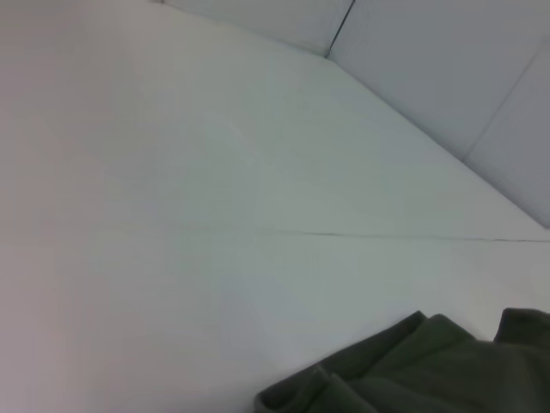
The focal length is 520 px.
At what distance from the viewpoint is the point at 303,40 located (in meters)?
1.051

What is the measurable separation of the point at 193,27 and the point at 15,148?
53.2 cm

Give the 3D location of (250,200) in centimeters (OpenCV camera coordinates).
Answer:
(-1.5, -0.8, 43.2)

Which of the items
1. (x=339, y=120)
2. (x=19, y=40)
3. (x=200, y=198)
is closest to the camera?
(x=200, y=198)

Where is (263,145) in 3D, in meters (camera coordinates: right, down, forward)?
(-0.006, -0.067, 0.547)

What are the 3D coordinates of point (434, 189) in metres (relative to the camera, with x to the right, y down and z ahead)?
(0.215, -0.027, 0.683)

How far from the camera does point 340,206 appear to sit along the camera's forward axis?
0.503 m

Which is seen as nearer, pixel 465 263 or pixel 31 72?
pixel 31 72

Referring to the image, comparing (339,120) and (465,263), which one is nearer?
(465,263)

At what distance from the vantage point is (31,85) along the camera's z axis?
0.430m

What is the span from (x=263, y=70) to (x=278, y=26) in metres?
0.246

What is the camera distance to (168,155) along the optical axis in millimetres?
434

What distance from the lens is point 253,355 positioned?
283 mm

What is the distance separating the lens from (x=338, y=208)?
49.6cm

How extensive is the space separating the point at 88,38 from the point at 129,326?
1.376ft

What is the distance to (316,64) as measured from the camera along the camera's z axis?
3.329 feet

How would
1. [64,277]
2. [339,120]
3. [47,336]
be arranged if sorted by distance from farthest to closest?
1. [339,120]
2. [64,277]
3. [47,336]

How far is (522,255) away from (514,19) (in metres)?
0.419

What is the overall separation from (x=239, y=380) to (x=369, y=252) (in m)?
0.216

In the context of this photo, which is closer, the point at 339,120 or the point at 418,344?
the point at 418,344

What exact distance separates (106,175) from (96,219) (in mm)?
56

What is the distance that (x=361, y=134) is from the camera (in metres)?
0.749

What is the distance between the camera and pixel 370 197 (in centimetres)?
55.8
